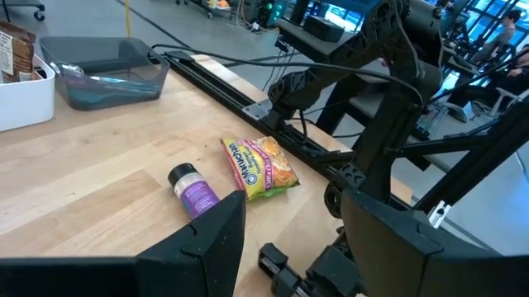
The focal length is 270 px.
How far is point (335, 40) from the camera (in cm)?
100.8
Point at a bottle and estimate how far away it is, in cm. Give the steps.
Location: (193, 192)
Opposite edges: (178, 196), (204, 179)
Size in pixels = sqrt((204 - 178)^2 + (196 - 179)^2) = 31 px
Physical size: about 4.3 cm
Distance from the camera = focal length * physical size / size in pixels = 270 * 4.3 / 31 = 37.5 cm
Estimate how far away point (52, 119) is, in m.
0.448
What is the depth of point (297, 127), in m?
0.671
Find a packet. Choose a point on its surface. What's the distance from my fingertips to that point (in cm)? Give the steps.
Where the fingertips would meet: at (291, 198), depth: about 11.0 cm
Packet: at (265, 176), depth: about 47.4 cm
Ahead = object depth - fingertip depth = 47.4 - 11.0 = 36.4 cm
Right of the fingertips: about -1.2 cm
Down from the fingertips: about 2.5 cm
Total distance = sqrt(ahead^2 + right^2 + down^2) = sqrt(36.4^2 + (-1.2)^2 + 2.5^2) = 36.5 cm
